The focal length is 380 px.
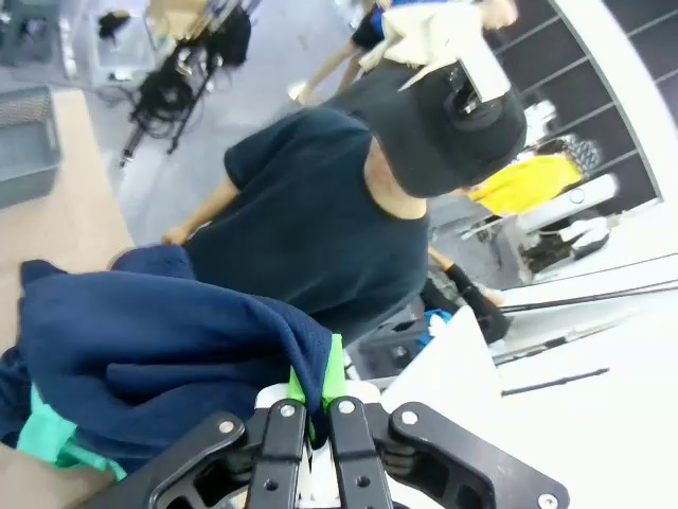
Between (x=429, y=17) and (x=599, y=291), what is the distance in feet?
9.394

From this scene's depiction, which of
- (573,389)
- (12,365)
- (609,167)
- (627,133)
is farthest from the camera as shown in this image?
(609,167)

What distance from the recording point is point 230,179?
2.908ft

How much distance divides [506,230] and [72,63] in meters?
5.470

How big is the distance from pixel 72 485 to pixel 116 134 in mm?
1749

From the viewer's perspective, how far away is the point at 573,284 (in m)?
3.475

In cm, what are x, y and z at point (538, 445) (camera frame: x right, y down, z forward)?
(119.1, 108.2, 190.8)

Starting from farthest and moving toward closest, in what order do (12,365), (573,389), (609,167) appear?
(609,167), (573,389), (12,365)

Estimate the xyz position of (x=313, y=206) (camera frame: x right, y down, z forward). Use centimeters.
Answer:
(-4.7, -10.6, 69.8)

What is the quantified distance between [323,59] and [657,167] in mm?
4793

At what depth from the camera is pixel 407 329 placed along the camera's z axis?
93.11 inches

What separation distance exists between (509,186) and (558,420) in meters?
1.548

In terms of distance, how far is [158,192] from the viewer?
1.787 metres

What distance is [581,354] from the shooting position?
2.543m

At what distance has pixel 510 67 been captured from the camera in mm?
4656

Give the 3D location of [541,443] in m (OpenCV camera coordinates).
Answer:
(1.215, 1.073, 1.913)

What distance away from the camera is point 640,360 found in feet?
6.588

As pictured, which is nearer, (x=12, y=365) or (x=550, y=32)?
(x=12, y=365)

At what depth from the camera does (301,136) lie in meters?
0.716

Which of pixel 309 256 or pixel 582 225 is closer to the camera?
pixel 309 256

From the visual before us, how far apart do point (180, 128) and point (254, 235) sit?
4.225ft

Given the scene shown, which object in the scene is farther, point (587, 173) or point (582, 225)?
point (582, 225)

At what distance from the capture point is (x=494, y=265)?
176.65 inches
